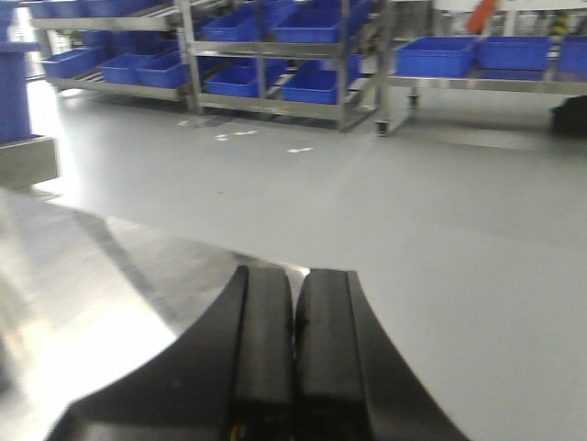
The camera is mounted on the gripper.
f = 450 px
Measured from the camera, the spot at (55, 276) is 389 mm away.
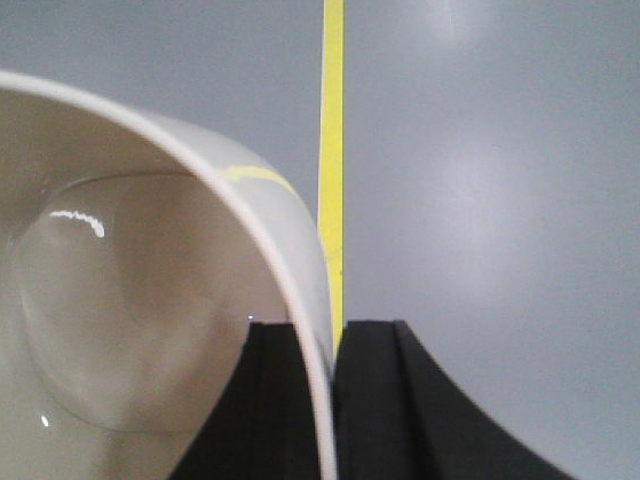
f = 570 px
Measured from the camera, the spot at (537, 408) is 1183 mm away.
